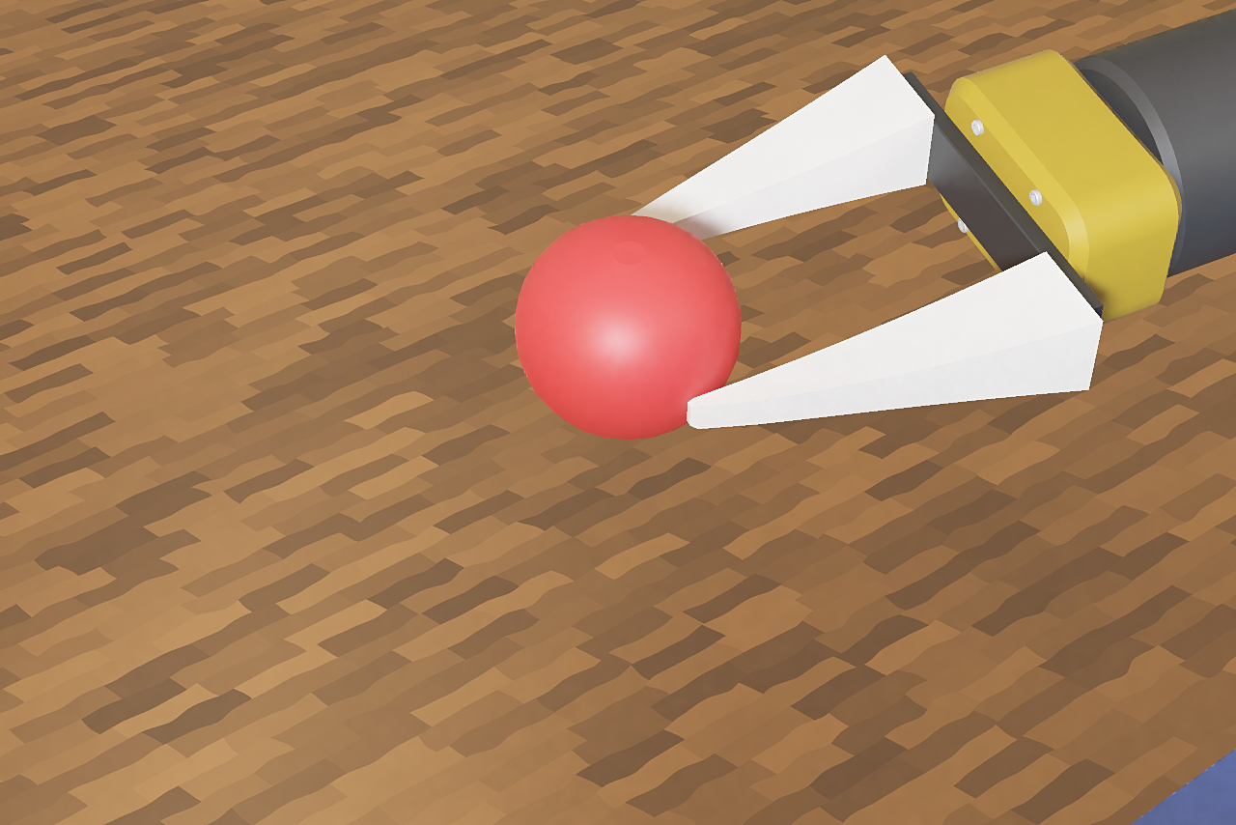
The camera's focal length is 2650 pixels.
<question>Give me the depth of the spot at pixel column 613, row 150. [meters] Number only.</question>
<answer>2.94</answer>
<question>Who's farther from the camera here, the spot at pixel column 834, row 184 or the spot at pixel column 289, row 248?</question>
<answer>spot at pixel column 289, row 248</answer>
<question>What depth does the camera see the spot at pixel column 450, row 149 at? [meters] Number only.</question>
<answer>2.95</answer>
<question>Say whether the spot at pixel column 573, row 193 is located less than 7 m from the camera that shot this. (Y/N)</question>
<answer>Y.</answer>
